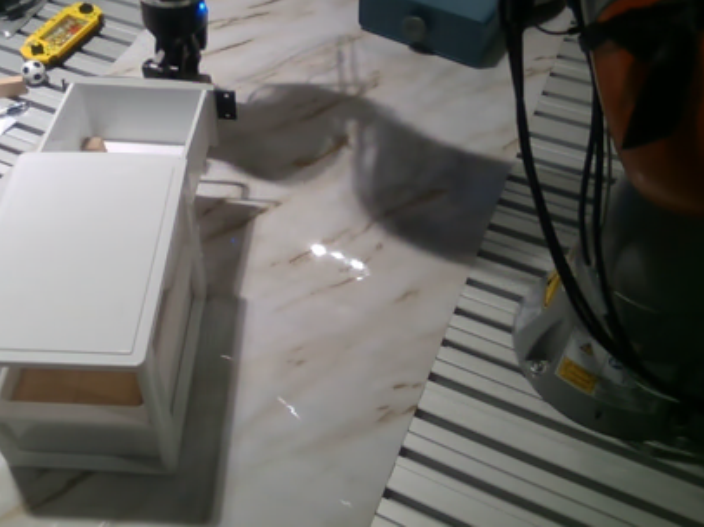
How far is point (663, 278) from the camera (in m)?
0.652
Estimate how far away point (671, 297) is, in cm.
64.9
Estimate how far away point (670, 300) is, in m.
0.650
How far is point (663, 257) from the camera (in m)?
0.655
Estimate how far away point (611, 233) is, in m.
0.683
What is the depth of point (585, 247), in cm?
70.3
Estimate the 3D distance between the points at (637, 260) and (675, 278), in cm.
3.1
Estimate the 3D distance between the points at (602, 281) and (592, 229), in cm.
4.8
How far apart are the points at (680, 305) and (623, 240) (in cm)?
6.9
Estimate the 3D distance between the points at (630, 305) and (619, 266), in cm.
3.4
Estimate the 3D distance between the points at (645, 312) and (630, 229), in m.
0.070
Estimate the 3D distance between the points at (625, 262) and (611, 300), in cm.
3.6
